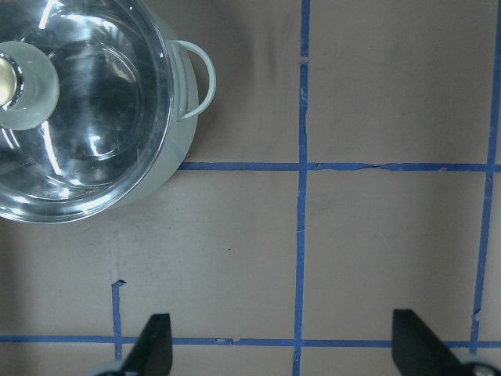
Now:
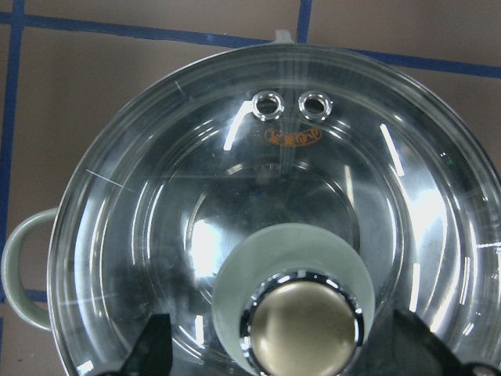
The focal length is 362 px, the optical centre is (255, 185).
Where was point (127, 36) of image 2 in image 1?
out of view
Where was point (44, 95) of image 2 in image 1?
out of view
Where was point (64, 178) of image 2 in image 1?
out of view
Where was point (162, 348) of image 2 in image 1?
on the gripper
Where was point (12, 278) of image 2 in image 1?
out of view
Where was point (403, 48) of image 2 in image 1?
out of view
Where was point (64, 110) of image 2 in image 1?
out of view
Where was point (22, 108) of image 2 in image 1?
out of view
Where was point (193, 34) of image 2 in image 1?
out of view
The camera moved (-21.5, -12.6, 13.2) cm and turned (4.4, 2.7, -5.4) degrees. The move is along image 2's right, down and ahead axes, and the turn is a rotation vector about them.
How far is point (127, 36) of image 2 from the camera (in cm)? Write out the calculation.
In image 1: out of view, so can't triangulate
Estimated depth ~ 30.4 cm
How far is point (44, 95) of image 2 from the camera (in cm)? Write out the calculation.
In image 1: out of view, so can't triangulate
Estimated depth ~ 30.7 cm
